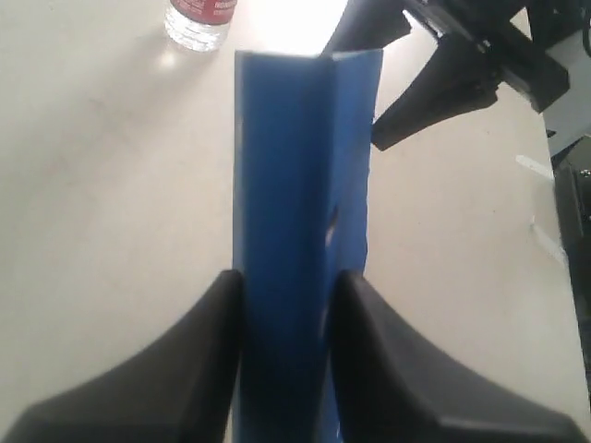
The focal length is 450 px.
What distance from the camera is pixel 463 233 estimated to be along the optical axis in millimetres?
470

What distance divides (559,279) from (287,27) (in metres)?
0.417

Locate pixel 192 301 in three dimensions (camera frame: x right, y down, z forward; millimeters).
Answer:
(-71, 70, 320)

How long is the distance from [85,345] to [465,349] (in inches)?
11.63

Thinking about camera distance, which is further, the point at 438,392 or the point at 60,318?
the point at 60,318

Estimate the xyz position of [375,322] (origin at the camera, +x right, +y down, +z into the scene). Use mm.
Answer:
(16, 24, 88)

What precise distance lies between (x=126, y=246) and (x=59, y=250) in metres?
0.042

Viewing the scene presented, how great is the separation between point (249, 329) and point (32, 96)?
0.350 m

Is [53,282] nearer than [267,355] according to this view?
No

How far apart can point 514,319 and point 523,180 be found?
0.211 m

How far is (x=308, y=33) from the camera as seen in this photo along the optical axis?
22.01 inches

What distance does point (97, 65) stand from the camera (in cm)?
41.2

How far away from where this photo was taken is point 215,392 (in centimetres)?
8.0

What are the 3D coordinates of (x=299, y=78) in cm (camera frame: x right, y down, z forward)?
(0.1, -2.3, 8.6)

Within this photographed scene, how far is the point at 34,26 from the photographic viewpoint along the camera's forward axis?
16.15 inches

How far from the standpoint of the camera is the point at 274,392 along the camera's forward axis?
0.343 feet

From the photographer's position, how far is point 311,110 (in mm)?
88

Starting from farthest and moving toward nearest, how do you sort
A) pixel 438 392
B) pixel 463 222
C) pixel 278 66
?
pixel 463 222, pixel 278 66, pixel 438 392

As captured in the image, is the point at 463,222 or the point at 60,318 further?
the point at 463,222

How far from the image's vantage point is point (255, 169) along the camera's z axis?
9.3 cm

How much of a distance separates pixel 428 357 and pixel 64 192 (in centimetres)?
31.9

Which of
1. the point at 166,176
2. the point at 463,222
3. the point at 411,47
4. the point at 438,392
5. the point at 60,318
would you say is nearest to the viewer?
the point at 438,392

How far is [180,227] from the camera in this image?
0.349 metres
